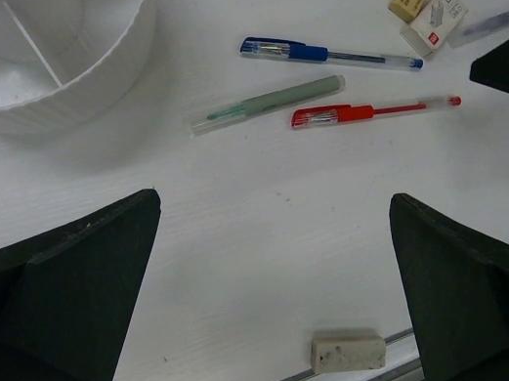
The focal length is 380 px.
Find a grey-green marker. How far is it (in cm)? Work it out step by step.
Location: (236, 112)
Endpoints: (191, 126), (344, 79)
Size in pixels = sqrt((344 - 191)^2 + (126 - 79)^2) = 160 px
Real size: about 12.0 cm
Depth = focal length * real size / size in pixels = 380 * 12.0 / 160 = 28.5 cm
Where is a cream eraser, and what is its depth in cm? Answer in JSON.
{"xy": [336, 354], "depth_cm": 26.6}
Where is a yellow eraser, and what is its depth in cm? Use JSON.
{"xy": [405, 5], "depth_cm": 30.2}
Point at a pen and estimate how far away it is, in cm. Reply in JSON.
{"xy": [254, 46], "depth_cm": 27.1}
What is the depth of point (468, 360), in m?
0.085
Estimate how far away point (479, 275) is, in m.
0.080
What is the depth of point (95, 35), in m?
0.236
